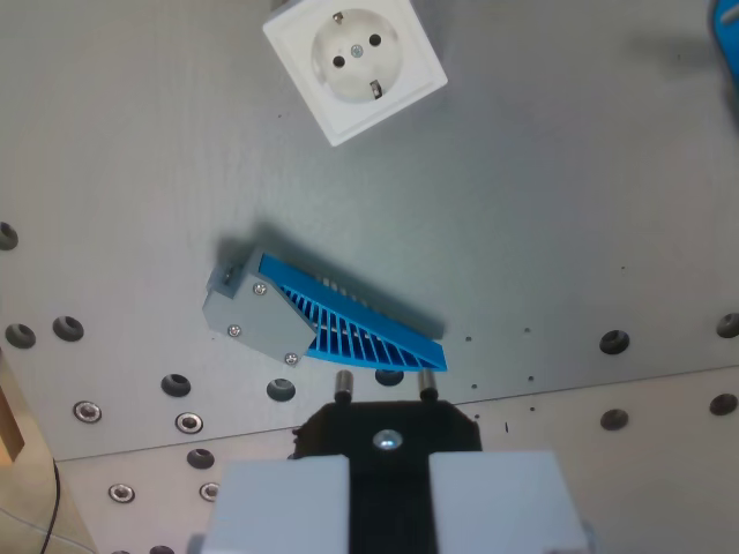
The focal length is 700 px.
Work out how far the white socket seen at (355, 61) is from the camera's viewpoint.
~12.7 inches.
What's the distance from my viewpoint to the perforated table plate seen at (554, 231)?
~15.8 inches.
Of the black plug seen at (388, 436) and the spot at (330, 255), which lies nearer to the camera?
The black plug seen at (388, 436).
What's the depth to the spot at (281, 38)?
~11.9 inches.
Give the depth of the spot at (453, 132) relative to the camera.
~14.7 inches.
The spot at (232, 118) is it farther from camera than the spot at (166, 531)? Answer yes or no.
No.
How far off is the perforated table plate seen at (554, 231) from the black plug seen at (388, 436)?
~12.2 inches.
